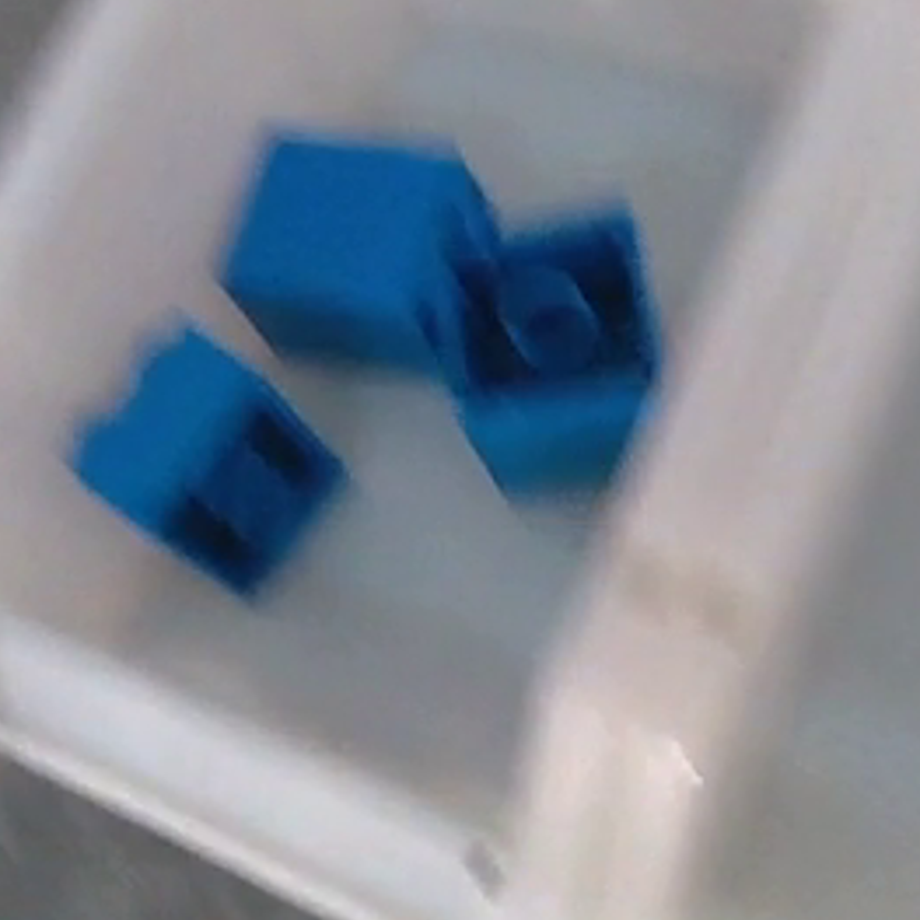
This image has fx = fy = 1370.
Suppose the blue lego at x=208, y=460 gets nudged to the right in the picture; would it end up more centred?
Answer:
Yes.
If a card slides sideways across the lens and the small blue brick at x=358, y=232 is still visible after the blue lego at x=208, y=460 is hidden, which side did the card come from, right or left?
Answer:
Left.
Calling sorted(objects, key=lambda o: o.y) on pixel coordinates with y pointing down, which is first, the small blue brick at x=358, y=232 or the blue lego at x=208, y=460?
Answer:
The small blue brick.
